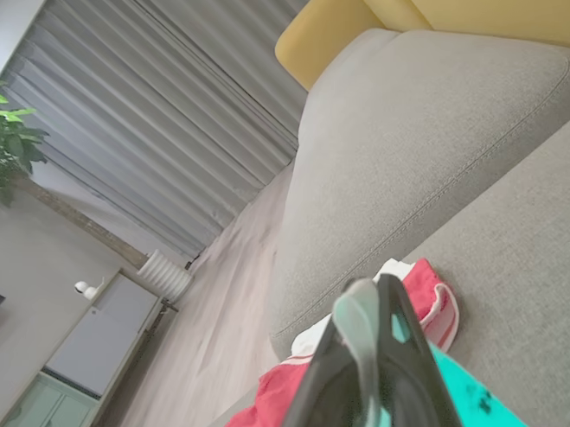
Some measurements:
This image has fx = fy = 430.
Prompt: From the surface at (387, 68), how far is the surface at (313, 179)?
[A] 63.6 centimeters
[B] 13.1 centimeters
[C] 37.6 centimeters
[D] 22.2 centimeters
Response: [C]

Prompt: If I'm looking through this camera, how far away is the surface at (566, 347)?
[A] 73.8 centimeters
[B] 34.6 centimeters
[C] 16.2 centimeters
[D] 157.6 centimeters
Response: [C]

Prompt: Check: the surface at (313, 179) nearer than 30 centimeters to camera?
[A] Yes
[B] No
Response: [B]

